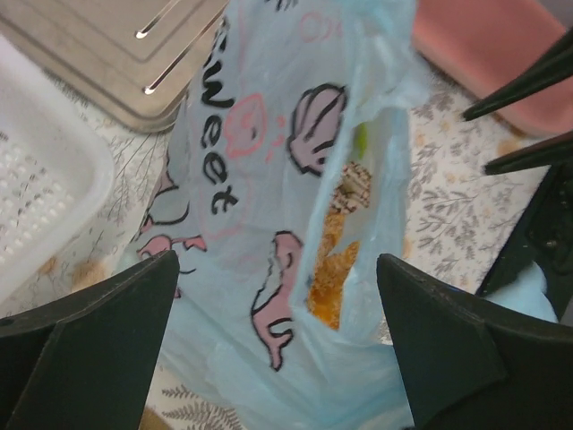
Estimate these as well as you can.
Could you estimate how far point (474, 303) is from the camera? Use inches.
It's about 4 inches away.
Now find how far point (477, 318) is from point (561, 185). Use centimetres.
54 centimetres
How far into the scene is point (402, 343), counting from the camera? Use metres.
0.12 metres or so.
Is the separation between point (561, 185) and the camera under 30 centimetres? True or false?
false
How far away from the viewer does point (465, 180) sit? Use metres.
Roughly 0.45 metres.
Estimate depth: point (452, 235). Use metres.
0.44 metres, roughly.
